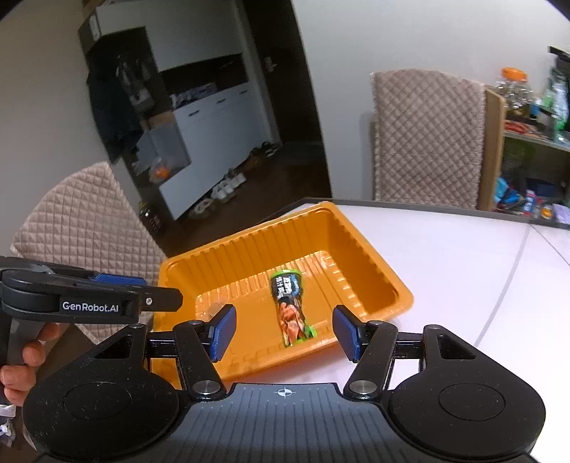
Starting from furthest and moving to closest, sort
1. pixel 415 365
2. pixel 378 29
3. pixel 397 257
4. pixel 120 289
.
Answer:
pixel 378 29 → pixel 397 257 → pixel 415 365 → pixel 120 289

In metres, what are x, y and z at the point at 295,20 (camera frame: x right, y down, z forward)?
(0.105, -2.291, 1.986)

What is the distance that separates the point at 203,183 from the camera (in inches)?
89.68

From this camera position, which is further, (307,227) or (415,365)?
(307,227)

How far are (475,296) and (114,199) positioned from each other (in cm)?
95.9

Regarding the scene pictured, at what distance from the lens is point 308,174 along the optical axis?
232.8cm

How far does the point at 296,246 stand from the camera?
1.298ft

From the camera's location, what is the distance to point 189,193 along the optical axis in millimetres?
2158

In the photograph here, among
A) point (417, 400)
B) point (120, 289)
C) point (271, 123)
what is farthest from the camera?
point (271, 123)

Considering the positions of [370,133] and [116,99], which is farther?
[116,99]

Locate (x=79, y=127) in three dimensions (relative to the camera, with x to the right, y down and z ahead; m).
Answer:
(-1.521, -0.878, 1.390)

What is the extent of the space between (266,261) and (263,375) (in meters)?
0.172

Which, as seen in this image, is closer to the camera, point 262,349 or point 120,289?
point 120,289

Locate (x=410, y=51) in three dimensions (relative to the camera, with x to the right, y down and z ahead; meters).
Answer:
(0.520, -0.804, 0.791)

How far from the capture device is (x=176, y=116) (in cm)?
185.0

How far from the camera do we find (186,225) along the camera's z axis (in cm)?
214.9

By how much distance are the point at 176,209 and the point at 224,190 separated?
0.467 meters

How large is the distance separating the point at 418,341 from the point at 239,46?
3151 mm

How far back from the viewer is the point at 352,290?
1.091 feet

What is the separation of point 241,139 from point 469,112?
232.4 centimetres

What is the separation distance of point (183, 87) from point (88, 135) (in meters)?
0.935

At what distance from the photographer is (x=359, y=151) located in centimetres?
124.7

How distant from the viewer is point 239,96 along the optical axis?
2447 millimetres
